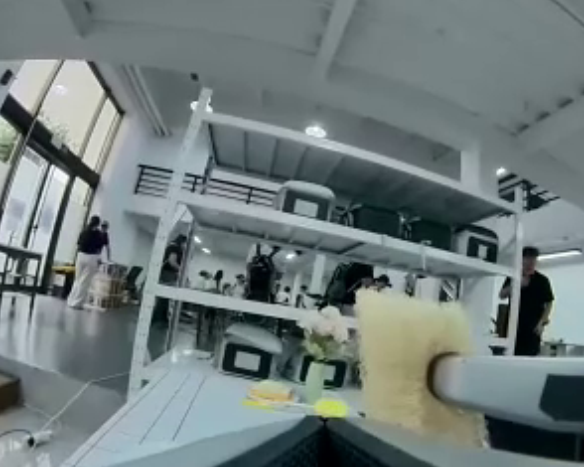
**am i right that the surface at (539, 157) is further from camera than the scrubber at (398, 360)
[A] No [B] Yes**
B

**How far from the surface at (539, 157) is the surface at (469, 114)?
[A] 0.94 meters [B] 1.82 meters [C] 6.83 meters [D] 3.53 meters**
A

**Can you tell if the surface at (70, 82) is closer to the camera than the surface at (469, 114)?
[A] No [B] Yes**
A

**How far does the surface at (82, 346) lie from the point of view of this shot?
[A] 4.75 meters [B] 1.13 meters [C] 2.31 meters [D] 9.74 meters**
C

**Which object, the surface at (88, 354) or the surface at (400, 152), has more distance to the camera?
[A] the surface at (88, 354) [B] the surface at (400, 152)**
B

